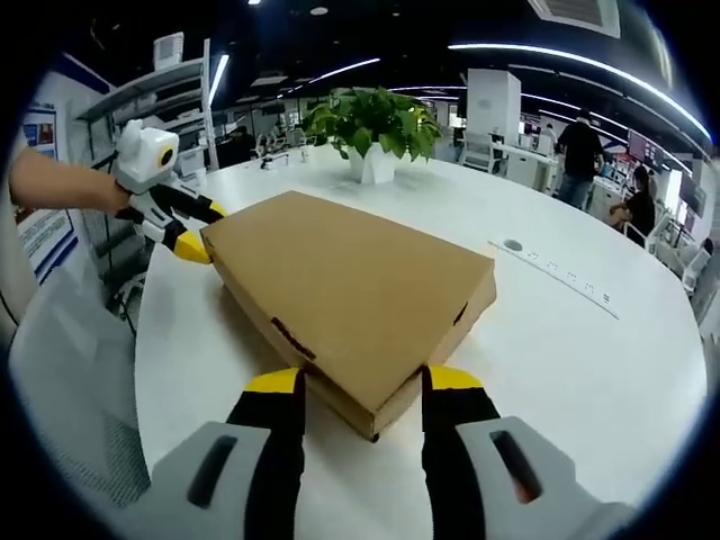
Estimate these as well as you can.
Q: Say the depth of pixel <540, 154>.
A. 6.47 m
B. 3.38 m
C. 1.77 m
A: B
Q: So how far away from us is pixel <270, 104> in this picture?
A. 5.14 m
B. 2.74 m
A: A
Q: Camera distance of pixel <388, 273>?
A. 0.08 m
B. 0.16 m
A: B
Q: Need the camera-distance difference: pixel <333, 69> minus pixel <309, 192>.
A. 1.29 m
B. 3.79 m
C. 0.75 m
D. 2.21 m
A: B
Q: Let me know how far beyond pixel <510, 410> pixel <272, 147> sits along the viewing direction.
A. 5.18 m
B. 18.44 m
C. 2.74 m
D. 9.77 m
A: A
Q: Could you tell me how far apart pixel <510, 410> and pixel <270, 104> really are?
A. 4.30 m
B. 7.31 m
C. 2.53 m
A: B
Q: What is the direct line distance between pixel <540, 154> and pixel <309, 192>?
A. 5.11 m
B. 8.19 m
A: A
